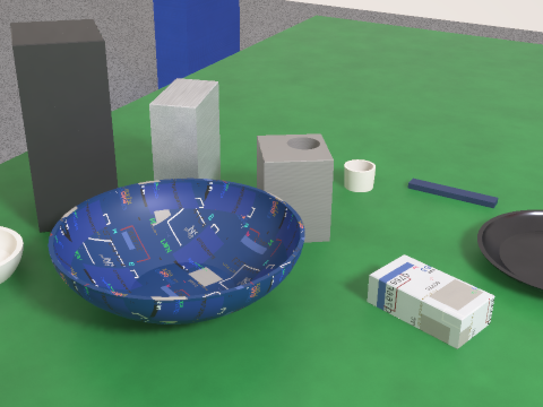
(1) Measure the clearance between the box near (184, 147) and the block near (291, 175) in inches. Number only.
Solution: 1.9
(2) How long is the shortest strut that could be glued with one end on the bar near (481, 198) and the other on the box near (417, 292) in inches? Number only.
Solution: 6.9
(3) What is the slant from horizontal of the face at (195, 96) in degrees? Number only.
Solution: 1
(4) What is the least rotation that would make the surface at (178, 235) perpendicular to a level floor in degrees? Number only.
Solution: 54
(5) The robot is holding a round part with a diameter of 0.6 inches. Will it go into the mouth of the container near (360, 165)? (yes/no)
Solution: Yes
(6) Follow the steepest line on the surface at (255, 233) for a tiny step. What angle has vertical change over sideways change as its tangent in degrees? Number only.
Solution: 43
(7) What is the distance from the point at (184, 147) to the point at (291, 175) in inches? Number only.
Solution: 4.1
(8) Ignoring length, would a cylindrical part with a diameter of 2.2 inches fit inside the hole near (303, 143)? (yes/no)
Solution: No
